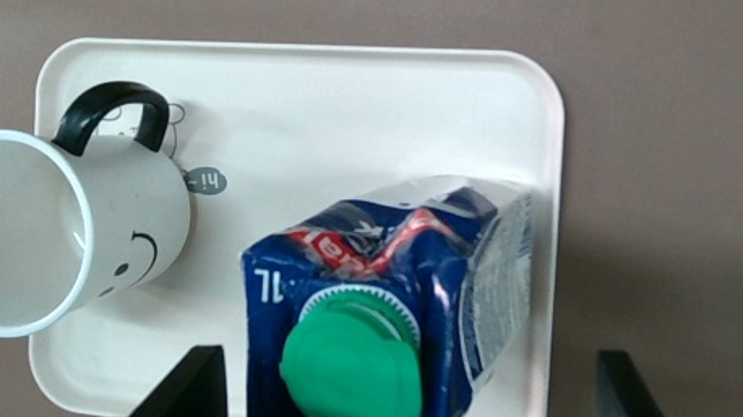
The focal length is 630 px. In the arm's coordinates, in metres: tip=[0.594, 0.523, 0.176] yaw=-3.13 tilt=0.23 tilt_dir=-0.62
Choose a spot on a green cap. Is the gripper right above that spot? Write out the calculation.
Green cap: at (351, 374)
Where the gripper would land: (416, 365)
Gap right in the picture ≈ -0.009 m
Gap up in the picture ≈ 0.006 m
Picture right, in the arm's axes = (cos(yaw), sin(yaw)) = (cos(-3.13), sin(-3.13)) = (-1.000, -0.012)
Picture up, in the arm's axes = (-sin(yaw), cos(yaw)) = (0.012, -1.000)
Move = gap right × picture right + gap up × picture up = -0.009 × (-1.000, -0.012) + 0.006 × (0.012, -1.000) = (0.009, -0.006) m
Target = tip + move = (0.594, 0.523) + (0.009, -0.006) = (0.603, 0.517) m
Length of the move = √(0.009² + (-0.006)²) = 0.011 m
Lined up (within 0.02 m)? 0.011 < 0.02, so yes
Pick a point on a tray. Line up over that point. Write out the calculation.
Tray: at (283, 130)
Where the gripper would land: (416, 365)
Gap right in the picture ≈ -0.118 m
Gap up in the picture ≈ 0.067 m
Picture right, in the arm's axes = (cos(yaw), sin(yaw)) = (cos(-3.13), sin(-3.13)) = (-1.000, -0.012)
Picture up, in the arm's axes = (-sin(yaw), cos(yaw)) = (0.012, -1.000)
Move = gap right × picture right + gap up × picture up = -0.118 × (-1.000, -0.012) + 0.067 × (0.012, -1.000) = (0.119, -0.066) m
Target = tip + move = (0.594, 0.523) + (0.119, -0.066) = (0.713, 0.457) m
Length of the move = √(0.119² + (-0.066)²) = 0.136 m
Already lined up (within 0.02 m)? 0.136 ≥ 0.02, so no
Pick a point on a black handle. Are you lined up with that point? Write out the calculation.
Black handle: at (99, 101)
Where the gripper would land: (416, 365)
Gap right in the picture ≈ -0.180 m
Gap up in the picture ≈ 0.081 m
Picture right, in the arm's axes = (cos(yaw), sin(yaw)) = (cos(-3.13), sin(-3.13)) = (-1.000, -0.012)
Picture up, in the arm's axes = (-sin(yaw), cos(yaw)) = (0.012, -1.000)
Move = gap right × picture right + gap up × picture up = -0.180 × (-1.000, -0.012) + 0.081 × (0.012, -1.000) = (0.181, -0.079) m
Target = tip + move = (0.594, 0.523) + (0.181, -0.079) = (0.775, 0.444) m
Length of the move = √(0.181² + (-0.079)²) = 0.197 m
Lined up (within 0.02 m)? 0.197 ≥ 0.02, so no
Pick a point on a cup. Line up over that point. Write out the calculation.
Cup: at (103, 239)
Where the gripper would land: (416, 365)
Gap right in the picture ≈ -0.171 m
Gap up in the picture ≈ 0.017 m
Picture right, in the arm's axes = (cos(yaw), sin(yaw)) = (cos(-3.13), sin(-3.13)) = (-1.000, -0.012)
Picture up, in the arm's axes = (-sin(yaw), cos(yaw)) = (0.012, -1.000)
Move = gap right × picture right + gap up × picture up = -0.171 × (-1.000, -0.012) + 0.017 × (0.012, -1.000) = (0.171, -0.015) m
Target = tip + move = (0.594, 0.523) + (0.171, -0.015) = (0.765, 0.508) m
Length of the move = √(0.171² + (-0.015)²) = 0.172 m
Already lined up (within 0.02 m)? 0.172 ≥ 0.02, so no
